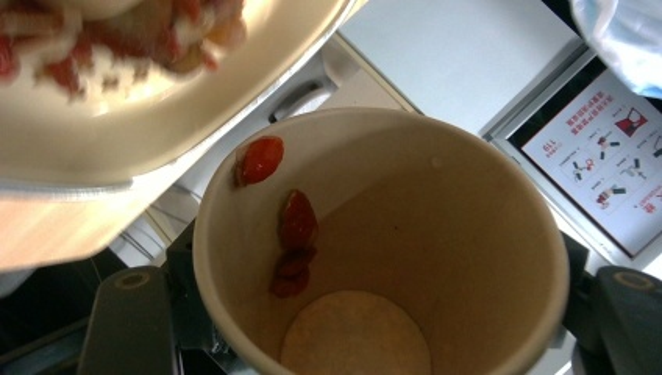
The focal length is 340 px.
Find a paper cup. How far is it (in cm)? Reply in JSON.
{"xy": [383, 242], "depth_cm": 13.8}
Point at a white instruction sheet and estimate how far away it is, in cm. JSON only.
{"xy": [605, 167], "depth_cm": 132.3}
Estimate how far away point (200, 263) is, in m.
0.066
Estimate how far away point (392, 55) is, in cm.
145.6
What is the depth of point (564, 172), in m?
1.345
